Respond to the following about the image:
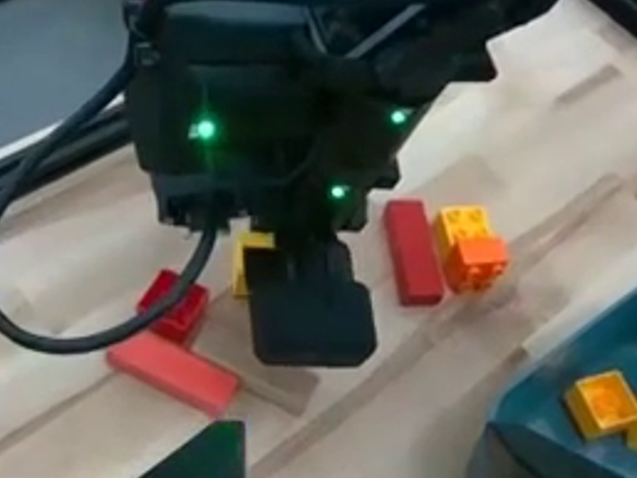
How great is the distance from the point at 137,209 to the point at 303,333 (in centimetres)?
19.0

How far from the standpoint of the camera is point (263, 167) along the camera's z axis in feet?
1.150

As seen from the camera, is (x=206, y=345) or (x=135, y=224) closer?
(x=206, y=345)

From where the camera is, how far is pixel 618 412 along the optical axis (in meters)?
0.480

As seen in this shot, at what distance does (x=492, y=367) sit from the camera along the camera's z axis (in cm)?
51.0

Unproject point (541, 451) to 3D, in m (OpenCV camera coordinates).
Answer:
(0.026, 0.025, 0.092)

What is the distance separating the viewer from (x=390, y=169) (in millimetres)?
384

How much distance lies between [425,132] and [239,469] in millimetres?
545

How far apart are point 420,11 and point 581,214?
13.88 inches

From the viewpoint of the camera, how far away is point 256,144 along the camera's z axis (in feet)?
1.095

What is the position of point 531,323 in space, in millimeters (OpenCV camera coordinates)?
(141, 57, 536)

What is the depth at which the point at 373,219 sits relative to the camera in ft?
1.837

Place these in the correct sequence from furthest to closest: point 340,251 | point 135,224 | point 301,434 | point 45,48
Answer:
point 45,48 → point 135,224 → point 301,434 → point 340,251

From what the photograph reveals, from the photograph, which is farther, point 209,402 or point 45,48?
point 45,48

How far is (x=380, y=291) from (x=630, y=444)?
7.13 inches

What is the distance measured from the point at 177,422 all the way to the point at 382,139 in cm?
20.6

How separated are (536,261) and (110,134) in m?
0.305

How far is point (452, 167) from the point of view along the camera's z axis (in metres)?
0.602

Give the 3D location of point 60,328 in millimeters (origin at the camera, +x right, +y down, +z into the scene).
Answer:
(-153, 53, 469)

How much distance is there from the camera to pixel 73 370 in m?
0.456

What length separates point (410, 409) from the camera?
483mm

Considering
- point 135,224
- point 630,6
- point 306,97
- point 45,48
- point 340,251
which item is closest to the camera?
point 306,97

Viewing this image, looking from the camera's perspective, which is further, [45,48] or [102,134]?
[45,48]
